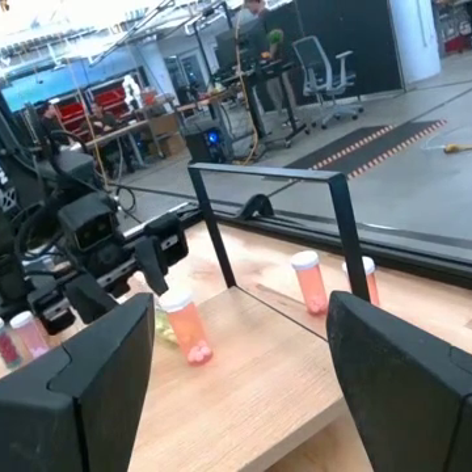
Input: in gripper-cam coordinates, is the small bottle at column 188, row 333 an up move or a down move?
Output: down
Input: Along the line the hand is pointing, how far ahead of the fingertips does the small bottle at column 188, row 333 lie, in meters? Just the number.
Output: 0.214
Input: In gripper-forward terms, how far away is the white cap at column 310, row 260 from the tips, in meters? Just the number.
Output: 0.254
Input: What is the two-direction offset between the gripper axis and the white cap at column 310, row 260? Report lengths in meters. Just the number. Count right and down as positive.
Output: 0.086, 0.097
